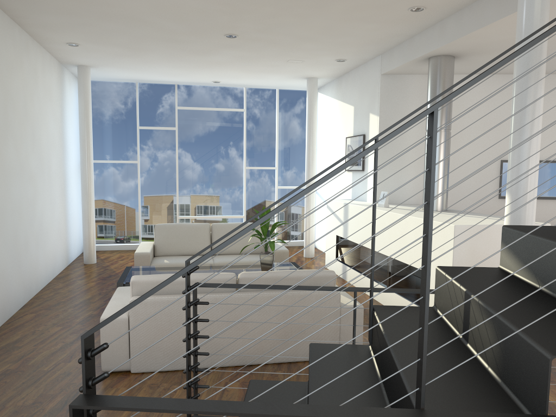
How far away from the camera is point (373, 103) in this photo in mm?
5240

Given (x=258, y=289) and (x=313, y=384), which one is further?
(x=258, y=289)

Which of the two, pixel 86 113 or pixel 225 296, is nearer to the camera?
pixel 225 296

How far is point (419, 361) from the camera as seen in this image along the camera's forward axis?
3.38ft

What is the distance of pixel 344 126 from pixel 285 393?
4.72m

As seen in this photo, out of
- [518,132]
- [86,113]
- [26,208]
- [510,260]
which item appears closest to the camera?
[510,260]

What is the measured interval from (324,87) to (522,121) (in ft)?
15.4

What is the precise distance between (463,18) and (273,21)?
1.47 metres

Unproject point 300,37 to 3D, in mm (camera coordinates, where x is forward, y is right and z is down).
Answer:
(4420, 207, -1684)

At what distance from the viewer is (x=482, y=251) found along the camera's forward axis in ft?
10.7

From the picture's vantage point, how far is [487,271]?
1.81m

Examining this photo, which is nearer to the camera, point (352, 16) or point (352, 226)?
point (352, 16)

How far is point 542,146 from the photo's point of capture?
5012mm

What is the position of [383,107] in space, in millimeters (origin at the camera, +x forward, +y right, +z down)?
(5084, 1110, -1197)

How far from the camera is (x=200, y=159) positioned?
7178 mm

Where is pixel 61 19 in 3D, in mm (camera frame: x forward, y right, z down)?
(3945, -1778, -1654)

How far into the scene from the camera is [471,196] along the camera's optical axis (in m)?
5.12

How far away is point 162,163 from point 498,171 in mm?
4507

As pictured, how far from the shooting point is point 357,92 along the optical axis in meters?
5.68

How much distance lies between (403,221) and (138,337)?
7.40 ft

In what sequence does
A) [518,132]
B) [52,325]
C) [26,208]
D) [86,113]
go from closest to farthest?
[518,132]
[52,325]
[26,208]
[86,113]

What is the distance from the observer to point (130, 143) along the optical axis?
6944 millimetres

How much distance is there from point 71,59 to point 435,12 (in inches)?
155
